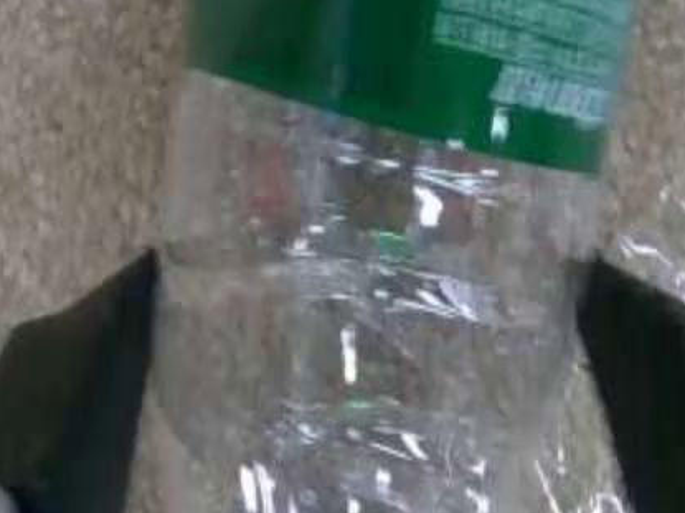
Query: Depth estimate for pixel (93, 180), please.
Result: 145 mm
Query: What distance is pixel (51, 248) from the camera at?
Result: 146 mm
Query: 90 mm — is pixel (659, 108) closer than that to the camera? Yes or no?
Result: no
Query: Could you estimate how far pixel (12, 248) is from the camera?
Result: 146 mm
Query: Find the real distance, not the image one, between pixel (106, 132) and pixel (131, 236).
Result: 15 mm
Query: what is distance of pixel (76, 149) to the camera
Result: 145 mm
